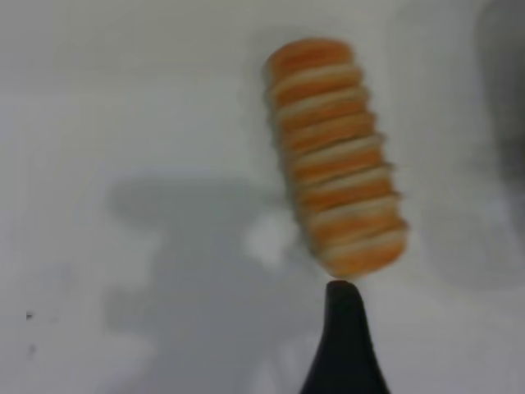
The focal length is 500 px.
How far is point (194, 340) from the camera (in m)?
0.318
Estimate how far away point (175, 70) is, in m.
0.336
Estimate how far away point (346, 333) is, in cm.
10.0
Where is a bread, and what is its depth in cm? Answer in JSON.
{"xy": [347, 199], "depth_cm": 29.9}
